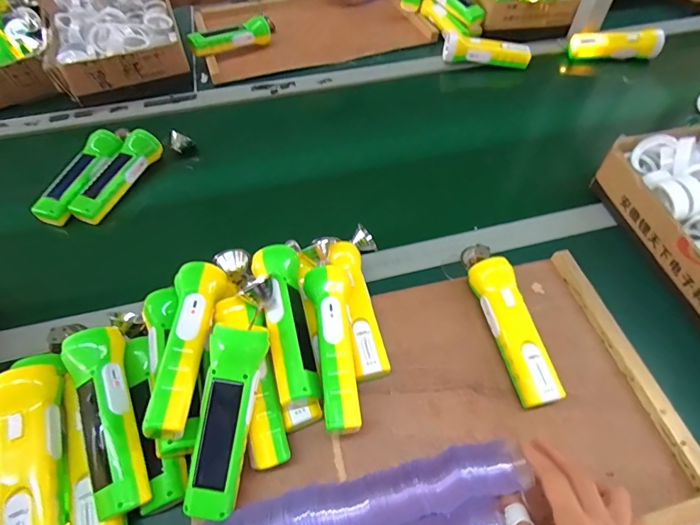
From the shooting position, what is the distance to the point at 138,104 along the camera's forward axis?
73.7cm

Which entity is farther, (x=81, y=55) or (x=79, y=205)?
(x=81, y=55)

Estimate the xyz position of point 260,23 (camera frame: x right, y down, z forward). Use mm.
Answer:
(-181, -484, 819)

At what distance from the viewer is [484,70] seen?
2.716ft

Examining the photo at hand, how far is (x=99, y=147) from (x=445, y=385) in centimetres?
60.1

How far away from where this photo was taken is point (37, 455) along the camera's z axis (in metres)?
0.360

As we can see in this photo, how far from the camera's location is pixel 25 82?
70.5cm

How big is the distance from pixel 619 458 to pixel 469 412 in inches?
5.84

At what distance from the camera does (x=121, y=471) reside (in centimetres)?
34.9

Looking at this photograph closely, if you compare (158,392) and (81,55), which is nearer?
(158,392)

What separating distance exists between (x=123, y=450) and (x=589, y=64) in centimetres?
101.5

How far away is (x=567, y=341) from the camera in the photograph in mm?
476

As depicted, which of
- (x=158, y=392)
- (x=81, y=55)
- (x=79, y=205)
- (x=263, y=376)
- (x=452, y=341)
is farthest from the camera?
(x=81, y=55)

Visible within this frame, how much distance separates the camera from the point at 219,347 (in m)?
0.366

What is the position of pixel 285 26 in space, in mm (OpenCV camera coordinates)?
(-144, -528, 904)

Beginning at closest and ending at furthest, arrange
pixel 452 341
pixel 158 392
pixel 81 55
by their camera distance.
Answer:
pixel 158 392
pixel 452 341
pixel 81 55

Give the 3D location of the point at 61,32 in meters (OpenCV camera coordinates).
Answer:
(-0.528, -0.421, 0.744)

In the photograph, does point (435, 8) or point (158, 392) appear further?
point (435, 8)

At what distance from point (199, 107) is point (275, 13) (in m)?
0.362

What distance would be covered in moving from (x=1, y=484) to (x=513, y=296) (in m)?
0.500

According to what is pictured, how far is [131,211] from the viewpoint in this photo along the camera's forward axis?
647 millimetres

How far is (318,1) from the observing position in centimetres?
97.8

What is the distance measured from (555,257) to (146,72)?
743mm
